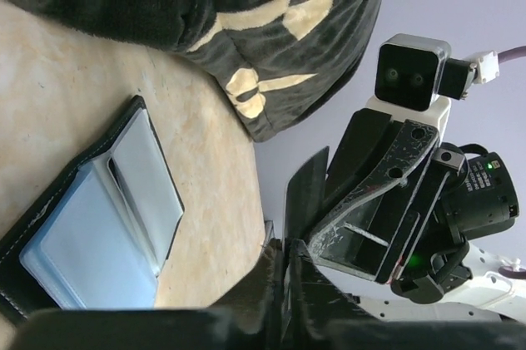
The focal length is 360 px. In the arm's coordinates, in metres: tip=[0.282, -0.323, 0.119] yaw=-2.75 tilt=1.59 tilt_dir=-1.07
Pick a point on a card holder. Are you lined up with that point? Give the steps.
Card holder: at (4, 282)
Spot straight below the gripper: (81, 269)
Error right in the picture ≈ -0.023 m
Error up in the picture ≈ -0.022 m
Picture right, in the arm's axes = (cos(yaw), sin(yaw)) = (cos(-2.75), sin(-2.75)) = (-0.924, -0.382)
Picture up, in the arm's axes = (-sin(yaw), cos(yaw)) = (0.382, -0.924)
Move = error right × picture right + error up × picture up = -0.023 × (-0.924, -0.382) + (-0.022) × (0.382, -0.924) = (0.013, 0.029) m
Goal = tip + move = (0.282, -0.323) + (0.013, 0.029) = (0.295, -0.294) m
Distance to move = √(0.013² + 0.029²) = 0.032 m
Lined up (within 0.02 m)? 0.032 ≥ 0.02, so no
